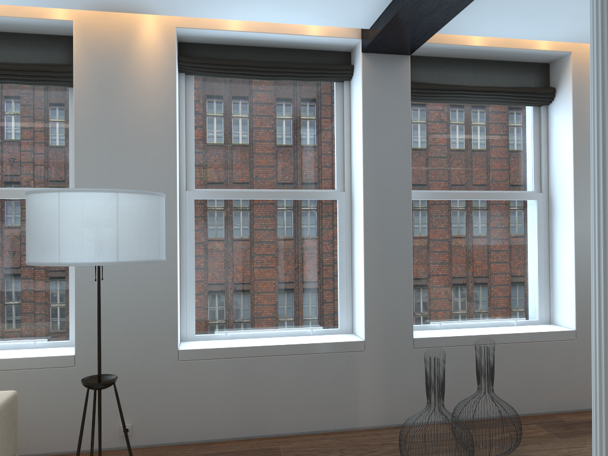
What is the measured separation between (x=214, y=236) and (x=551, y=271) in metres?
2.97

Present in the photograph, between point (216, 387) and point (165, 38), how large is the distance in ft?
8.36

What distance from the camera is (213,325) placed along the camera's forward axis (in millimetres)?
4155

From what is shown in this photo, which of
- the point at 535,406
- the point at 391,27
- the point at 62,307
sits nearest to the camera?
the point at 391,27

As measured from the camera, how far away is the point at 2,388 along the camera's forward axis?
3558 millimetres

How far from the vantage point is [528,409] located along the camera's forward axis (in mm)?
4294

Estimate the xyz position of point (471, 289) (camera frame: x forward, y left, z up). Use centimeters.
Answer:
(458, -146, -53)

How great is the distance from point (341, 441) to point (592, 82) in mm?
2935

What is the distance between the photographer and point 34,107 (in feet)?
13.0

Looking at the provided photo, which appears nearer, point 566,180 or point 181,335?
point 181,335

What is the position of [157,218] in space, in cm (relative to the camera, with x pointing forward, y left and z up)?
(276, 77, 5)

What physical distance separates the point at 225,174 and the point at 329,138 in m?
0.91

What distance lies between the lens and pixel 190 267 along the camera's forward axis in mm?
4122

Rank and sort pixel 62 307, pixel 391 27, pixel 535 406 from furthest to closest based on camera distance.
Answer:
pixel 535 406
pixel 62 307
pixel 391 27

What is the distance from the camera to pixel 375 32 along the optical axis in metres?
3.73

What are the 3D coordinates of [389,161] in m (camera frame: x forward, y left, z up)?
(4.09, -0.67, 0.52)

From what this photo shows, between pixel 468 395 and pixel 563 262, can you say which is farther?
pixel 563 262

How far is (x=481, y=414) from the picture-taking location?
3.82 metres

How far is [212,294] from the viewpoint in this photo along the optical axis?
416 centimetres

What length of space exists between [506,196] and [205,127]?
105 inches

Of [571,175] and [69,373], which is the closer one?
[69,373]

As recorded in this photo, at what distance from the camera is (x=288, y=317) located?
4.27m

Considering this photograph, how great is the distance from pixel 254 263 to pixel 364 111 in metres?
1.47
